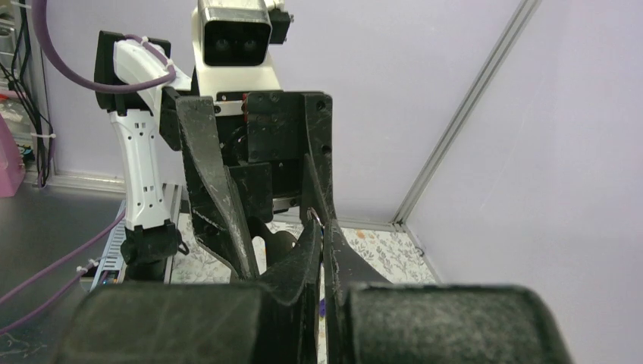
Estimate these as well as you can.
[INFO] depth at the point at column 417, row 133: 98 cm.
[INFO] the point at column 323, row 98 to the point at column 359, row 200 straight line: 87 cm.
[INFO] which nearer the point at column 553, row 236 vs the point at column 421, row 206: The point at column 553, row 236.
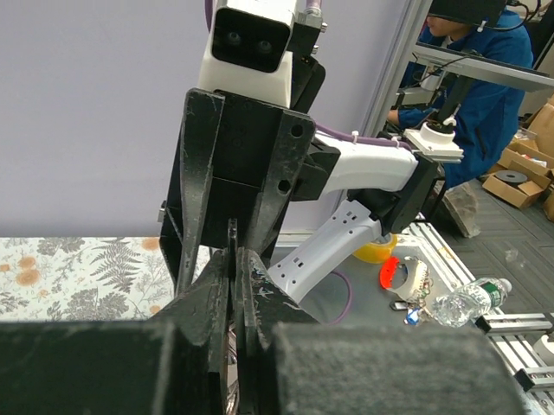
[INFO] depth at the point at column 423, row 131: 137 cm.
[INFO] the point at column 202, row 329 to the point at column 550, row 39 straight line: 450 cm.
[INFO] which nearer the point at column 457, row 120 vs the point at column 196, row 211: The point at column 196, row 211.
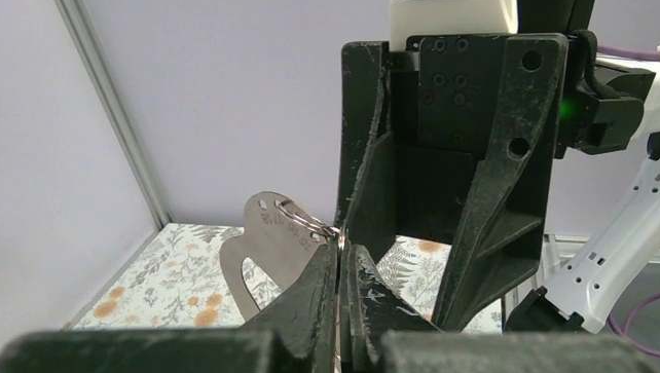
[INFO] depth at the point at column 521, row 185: 18 cm.
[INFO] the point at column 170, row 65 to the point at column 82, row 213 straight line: 32 cm.
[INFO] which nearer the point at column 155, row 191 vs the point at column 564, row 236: The point at column 564, row 236.
